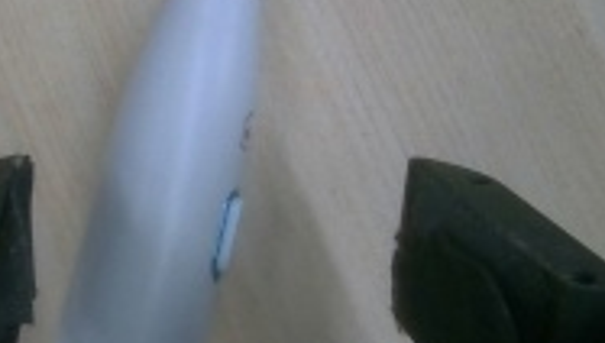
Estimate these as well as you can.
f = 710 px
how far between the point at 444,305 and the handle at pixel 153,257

Looks like 0.044 m.

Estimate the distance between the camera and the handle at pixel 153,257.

The handle at pixel 153,257 sits about 0.109 m away.

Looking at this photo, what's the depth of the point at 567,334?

About 0.074 m from the camera.

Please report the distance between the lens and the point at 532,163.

It's 0.149 m away.

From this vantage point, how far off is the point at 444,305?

Approximately 0.092 m.

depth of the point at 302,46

It's 0.142 m away.

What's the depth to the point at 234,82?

It's 0.119 m away.

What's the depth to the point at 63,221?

The camera is 0.130 m from the point at 63,221.

